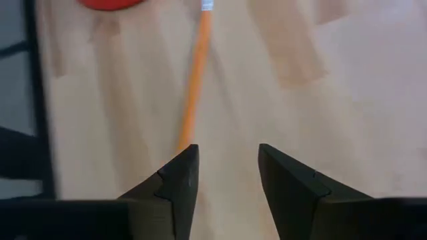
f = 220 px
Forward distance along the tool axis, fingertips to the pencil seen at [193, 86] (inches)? 4.1in
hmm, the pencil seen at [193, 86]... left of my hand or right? Left
